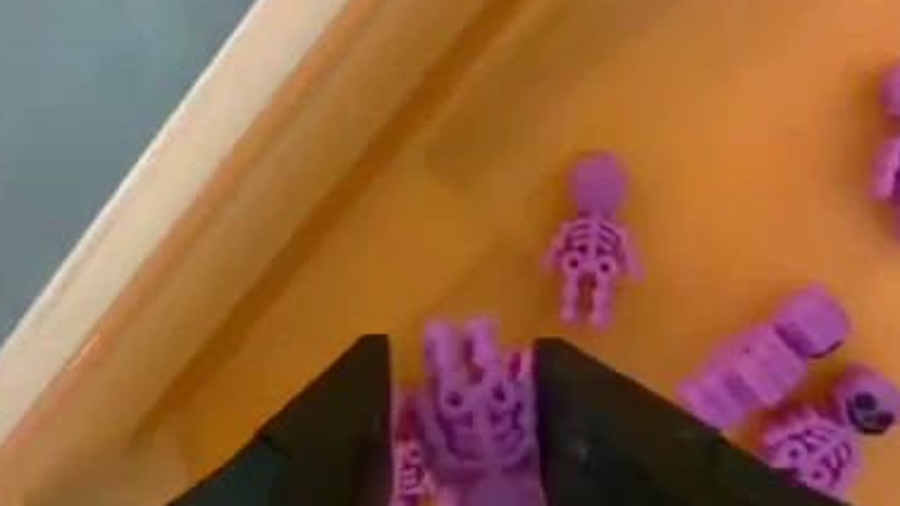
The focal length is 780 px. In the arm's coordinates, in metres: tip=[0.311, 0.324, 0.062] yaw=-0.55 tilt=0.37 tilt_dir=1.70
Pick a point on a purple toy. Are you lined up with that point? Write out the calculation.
Purple toy: at (590, 251)
Spot straight below the gripper: (508, 308)
Error right in the picture ~ 0.017 m
Error up in the picture ~ 0.013 m
Picture right, in the arm's axes = (cos(yaw), sin(yaw)) = (cos(-0.55), sin(-0.55)) = (0.853, -0.523)
Picture up, in the arm's axes = (-sin(yaw), cos(yaw)) = (0.523, 0.853)
Move = error right * picture right + error up * picture up = 0.017 * (0.853, -0.523) + 0.013 * (0.523, 0.853) = (0.021, 0.002) m
Goal = tip + move = (0.311, 0.324) + (0.021, 0.002) = (0.332, 0.326) m
Distance to move = sqrt(0.021**2 + 0.002**2) = 0.021 m
Lined up (within 0.02 m)? 0.021 >= 0.02, so no
